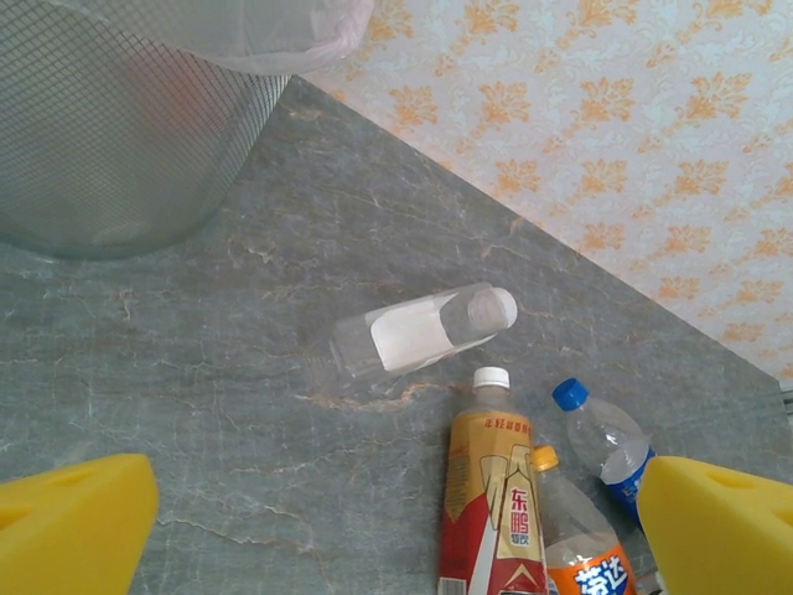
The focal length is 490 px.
To back off from the blue-capped bottle at pixel (604,439), should the gripper head left or right in the camera's view? Answer: left
Plotting raw top-origin pixel (x, y) centers on a standard y-up chart, which point sits nearer the chart's bottom, the blue-capped bottle at pixel (604,439) or the orange-labelled bottle at pixel (582,564)? Answer: the blue-capped bottle
If the camera had to dodge the blue-capped bottle at pixel (604,439), which way should it dodge, right or left? Answer: left
The orange-labelled bottle at pixel (582,564) would end up on which side, left or right, if the picture were turned through 180°? Answer: left
Should a stitched panorama frame go on the left or right edge to reveal more space on the side of the gripper opposite the gold-and-red bottle at pixel (496,497)? Answer: left
